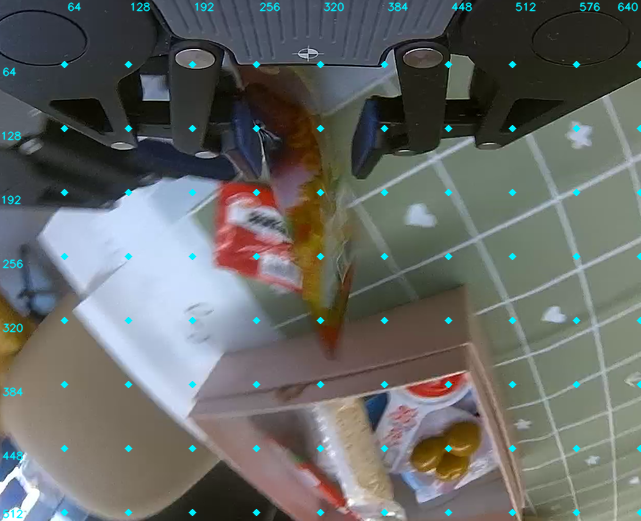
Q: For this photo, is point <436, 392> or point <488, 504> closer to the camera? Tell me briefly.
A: Should be point <436, 392>.
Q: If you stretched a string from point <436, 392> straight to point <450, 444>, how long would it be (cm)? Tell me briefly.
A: Around 5.3 cm, point to point.
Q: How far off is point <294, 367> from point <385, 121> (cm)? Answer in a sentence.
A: That's roughly 17.7 cm.
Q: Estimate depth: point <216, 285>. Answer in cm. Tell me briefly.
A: About 26.5 cm.
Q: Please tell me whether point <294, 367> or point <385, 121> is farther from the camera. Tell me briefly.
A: Point <294, 367>.
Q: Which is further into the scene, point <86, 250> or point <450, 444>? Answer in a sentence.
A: Point <86, 250> is further away.
